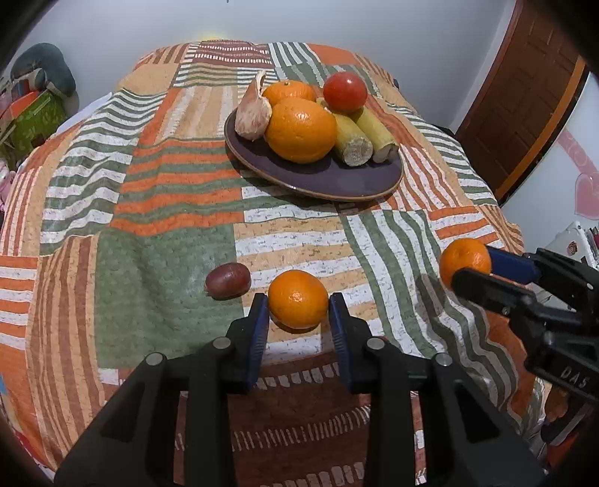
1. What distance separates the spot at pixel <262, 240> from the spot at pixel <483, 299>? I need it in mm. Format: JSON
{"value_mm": 145}
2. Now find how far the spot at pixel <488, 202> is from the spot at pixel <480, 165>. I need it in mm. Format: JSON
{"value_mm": 1885}
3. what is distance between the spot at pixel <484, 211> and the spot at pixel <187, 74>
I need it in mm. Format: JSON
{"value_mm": 553}
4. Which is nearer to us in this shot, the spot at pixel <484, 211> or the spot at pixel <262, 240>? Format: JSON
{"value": "spot at pixel <262, 240>"}
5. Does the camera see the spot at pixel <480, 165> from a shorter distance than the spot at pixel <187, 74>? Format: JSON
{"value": false}
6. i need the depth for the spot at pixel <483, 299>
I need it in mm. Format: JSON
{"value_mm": 90}
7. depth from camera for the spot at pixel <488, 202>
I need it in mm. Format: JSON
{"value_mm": 274}
